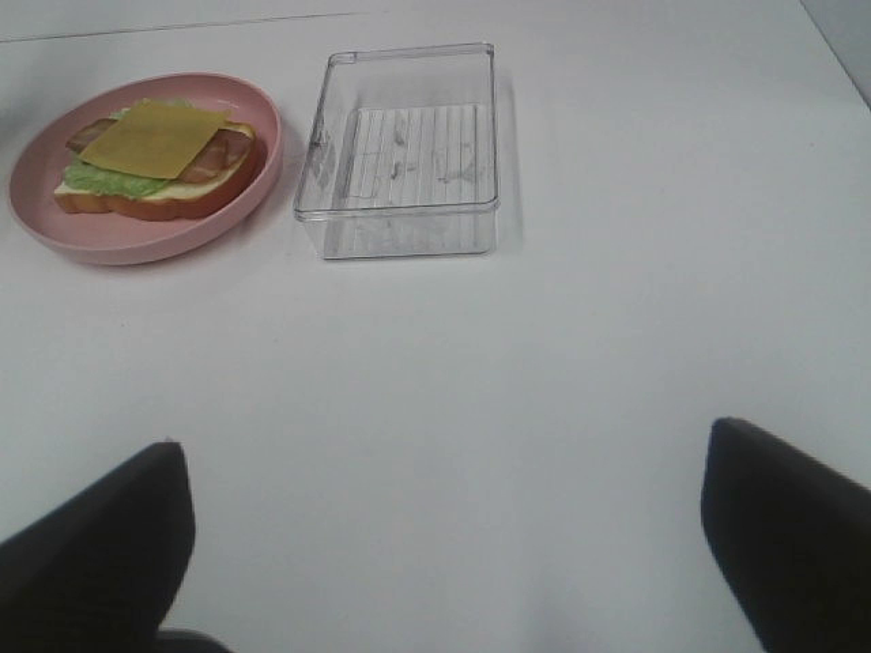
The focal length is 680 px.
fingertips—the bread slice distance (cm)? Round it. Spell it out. Forty-two centimetres.
